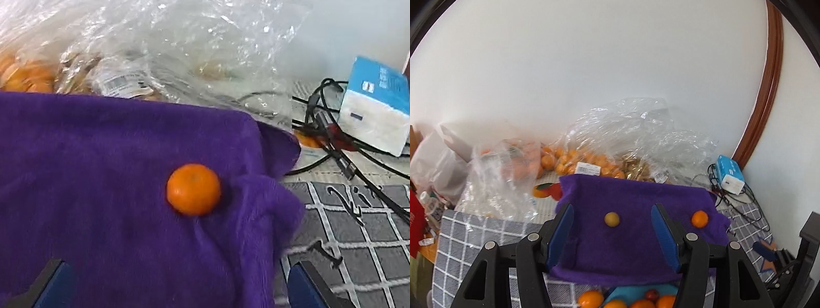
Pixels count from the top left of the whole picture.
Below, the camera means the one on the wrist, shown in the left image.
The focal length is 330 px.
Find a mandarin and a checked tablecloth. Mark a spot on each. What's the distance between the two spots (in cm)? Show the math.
Mandarin: pixel (192, 188), depth ≈ 23.4 cm
Checked tablecloth: pixel (360, 241), depth ≈ 24.1 cm
Gap across the image ≈ 14.7 cm
Depth gap = 24.1 - 23.4 = 0.7 cm
Distance = √(gap across the image² + depth gap²) = √(14.7² + 0.7²) = 14.7 cm
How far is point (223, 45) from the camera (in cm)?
34.7
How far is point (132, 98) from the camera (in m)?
0.296
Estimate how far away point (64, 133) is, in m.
0.302
